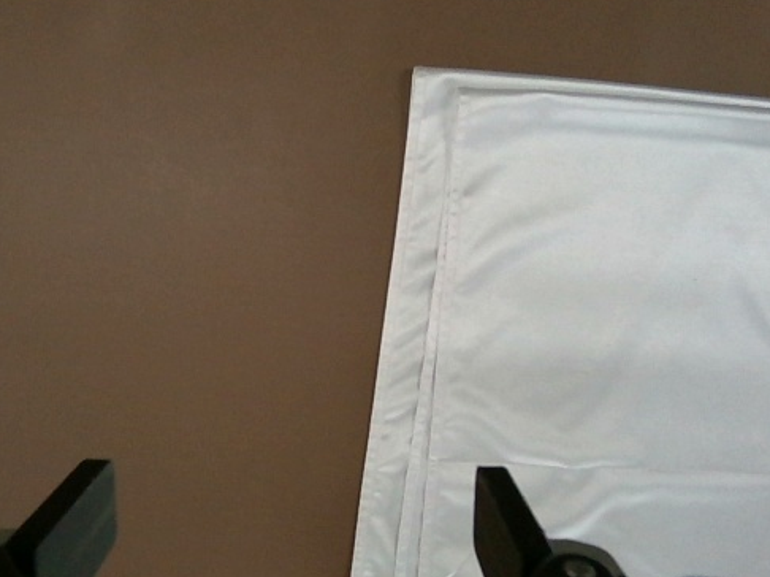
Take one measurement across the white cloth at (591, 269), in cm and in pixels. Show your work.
Actual size ≈ 44.0 cm
Edge pixels: (591, 83), (591, 542)
Size in pixels = 542 - 83 = 459 px
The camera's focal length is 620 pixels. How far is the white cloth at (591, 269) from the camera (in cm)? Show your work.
Distance from the camera = focal length · actual size / size in pixels = 620 · 44.0 / 459 = 59.4 cm
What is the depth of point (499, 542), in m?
0.13
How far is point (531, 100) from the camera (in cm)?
57.0
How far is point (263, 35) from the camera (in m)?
0.58
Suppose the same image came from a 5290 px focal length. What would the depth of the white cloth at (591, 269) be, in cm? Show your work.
Distance from the camera = focal length · actual size / size in pixels = 5290 · 44.0 / 459 = 507.1 cm
